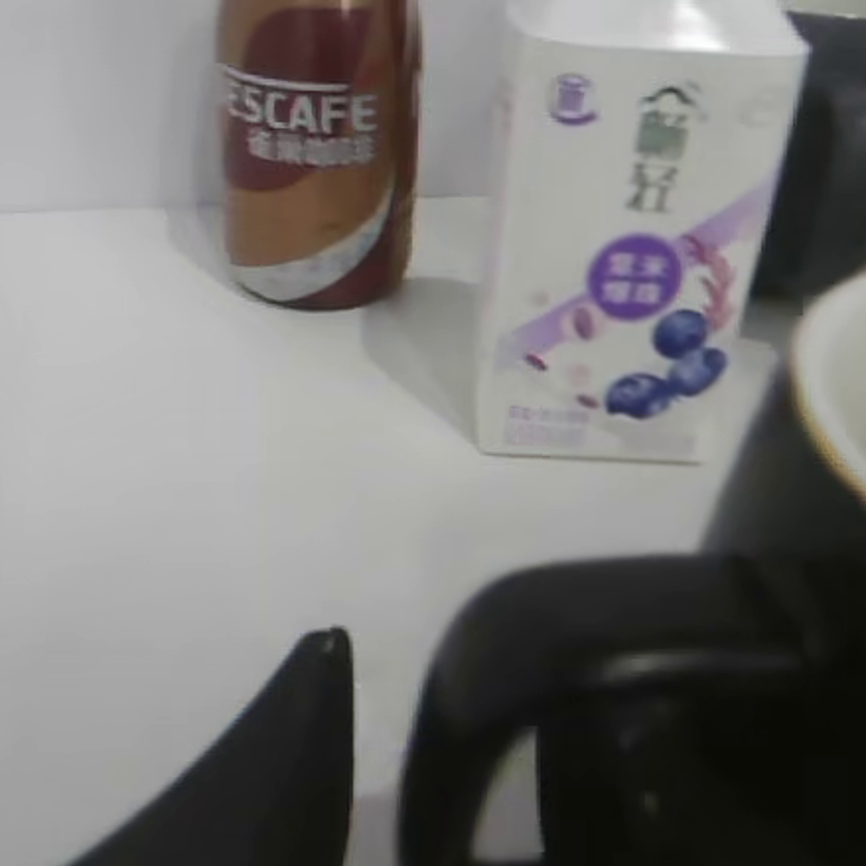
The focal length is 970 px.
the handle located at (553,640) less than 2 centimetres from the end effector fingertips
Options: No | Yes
No
